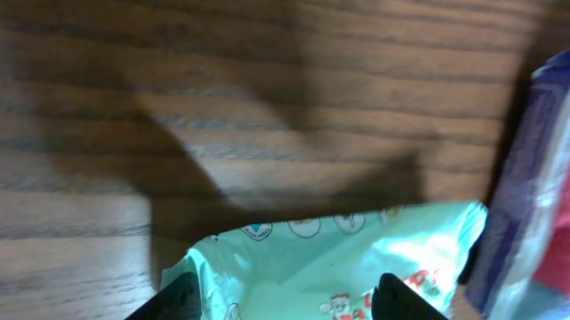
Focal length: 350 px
* **real distance the point at x=353, y=170 to the point at x=246, y=85:** 54mm
* **real distance the point at x=519, y=19 to the point at x=47, y=298:** 204mm
* **real distance the point at x=559, y=2 to the point at x=510, y=130:** 55mm
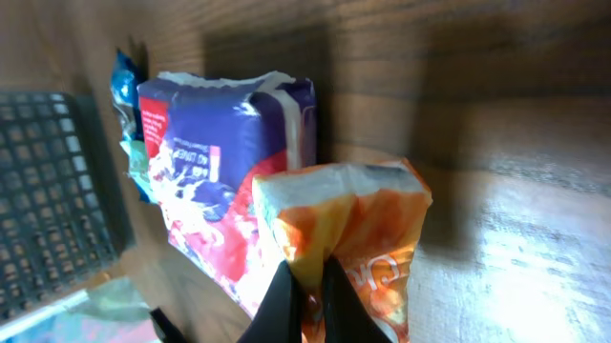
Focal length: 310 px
* **real distance the point at x=23, y=247 to the point at x=90, y=197:** 121mm
* **real distance the point at x=200, y=278 to the point at x=28, y=247:** 353mm
* **real distance the point at x=119, y=283 to the point at x=565, y=204:** 1159mm
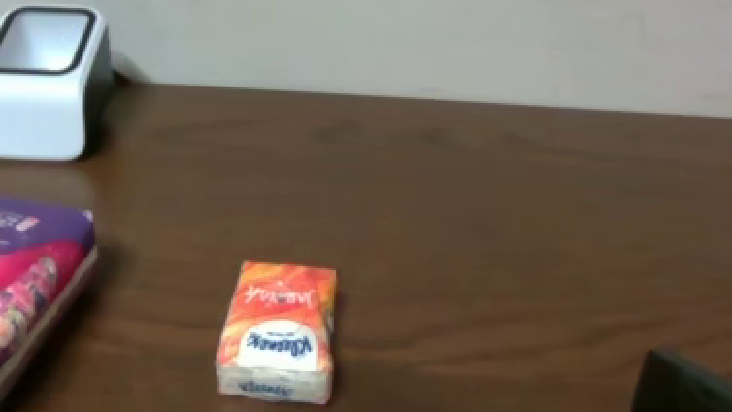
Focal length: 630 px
* **real distance the point at x=369, y=105 to the point at x=532, y=103:** 161mm
* **real distance the point at x=45, y=109 to the point at x=129, y=296:** 173mm
* **real distance the point at x=406, y=243 to the point at x=560, y=201:** 136mm
